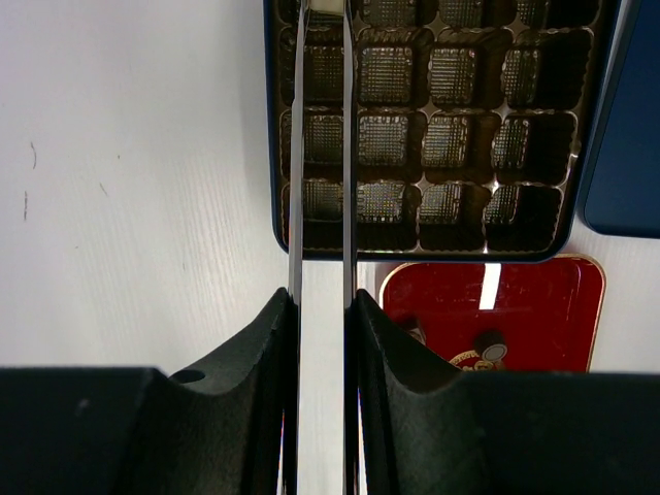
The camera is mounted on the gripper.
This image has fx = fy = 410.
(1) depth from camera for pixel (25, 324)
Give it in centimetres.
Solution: 34.4
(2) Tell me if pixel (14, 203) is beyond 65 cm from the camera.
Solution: no
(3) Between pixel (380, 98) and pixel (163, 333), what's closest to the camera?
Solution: pixel (380, 98)
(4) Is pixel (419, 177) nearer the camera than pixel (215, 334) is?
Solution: yes
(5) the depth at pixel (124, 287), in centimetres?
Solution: 32.9
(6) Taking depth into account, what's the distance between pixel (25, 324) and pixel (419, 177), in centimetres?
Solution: 34.8
